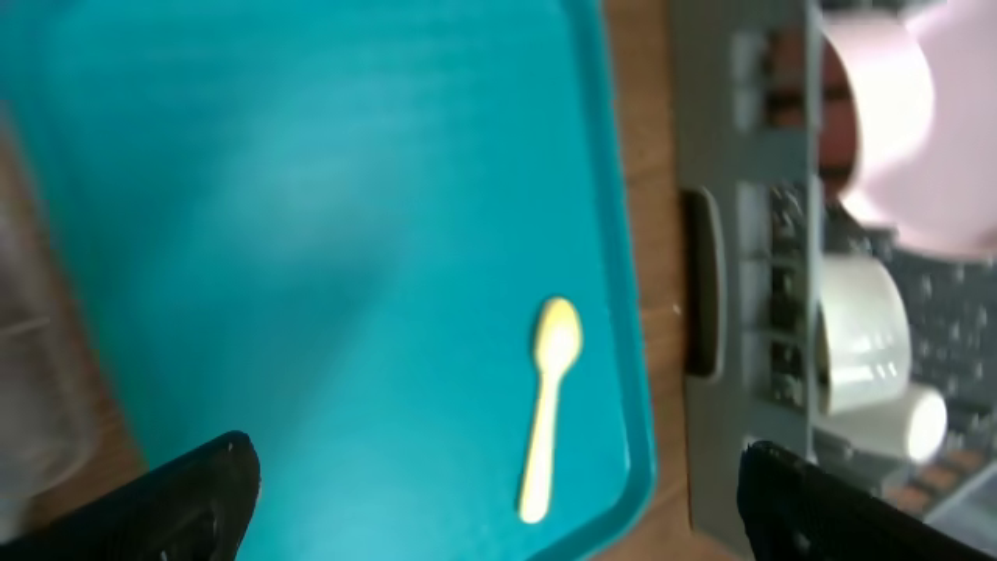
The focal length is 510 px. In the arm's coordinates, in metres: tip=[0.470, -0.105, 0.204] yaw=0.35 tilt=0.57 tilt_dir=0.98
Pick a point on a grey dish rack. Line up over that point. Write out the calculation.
Grey dish rack: pixel (764, 228)
Where the gripper would land: (322, 296)
Error right in the image ≈ 0.281 m
Error up in the image ≈ 0.039 m
Image right, in the arm's axes = (cos(yaw), sin(yaw)) = (cos(0.35), sin(0.35)) = (0.939, 0.343)
Image up, in the arm's axes = (-sin(yaw), cos(yaw)) = (-0.343, 0.939)
Move = error right × image right + error up × image up = 0.281 × (0.939, 0.343) + 0.039 × (-0.343, 0.939) = (0.250, 0.133) m
New position = tip + move = (0.470, -0.105) + (0.250, 0.133) = (0.720, 0.028) m
Distance to move = √(0.250² + 0.133²) = 0.283 m
Lined up already (within 0.02 m)? 0.283 ≥ 0.02, so no
